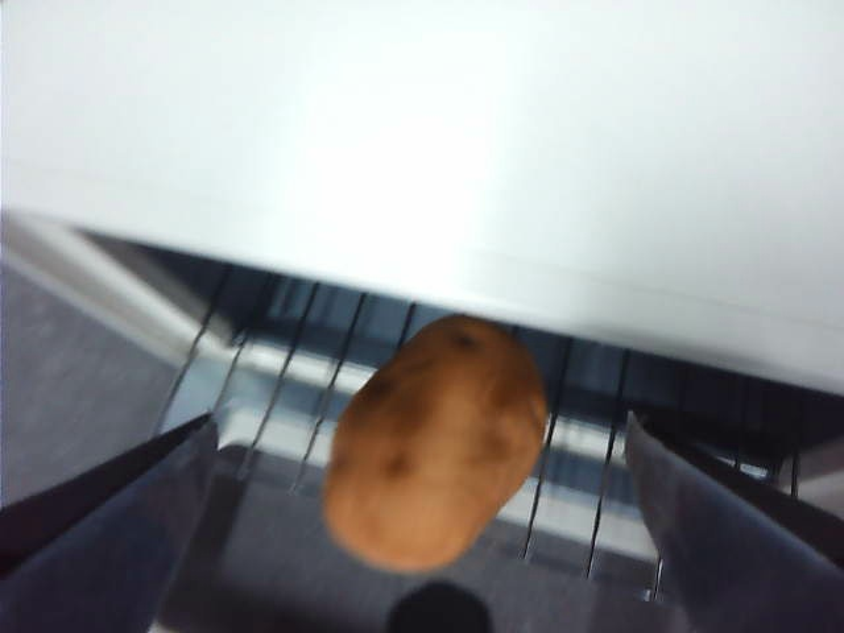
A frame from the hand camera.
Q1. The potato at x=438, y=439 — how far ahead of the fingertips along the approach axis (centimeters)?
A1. The potato at x=438, y=439 is 3.4 cm ahead.

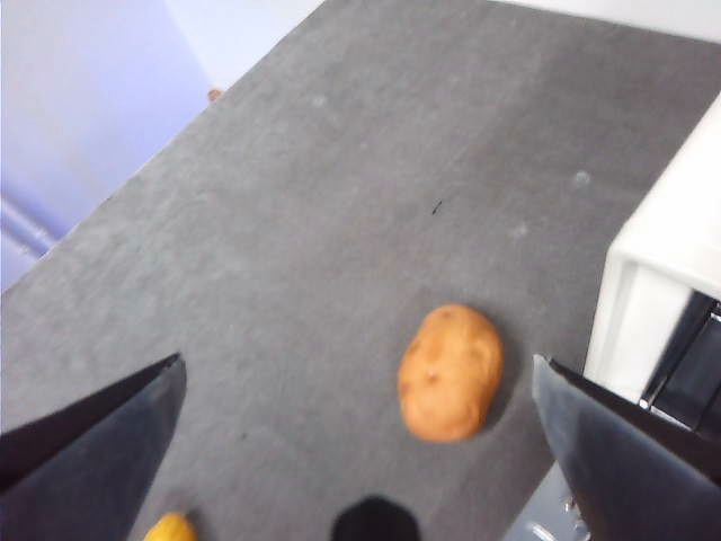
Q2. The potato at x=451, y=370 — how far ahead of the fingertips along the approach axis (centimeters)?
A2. The potato at x=451, y=370 is 14.9 cm ahead.

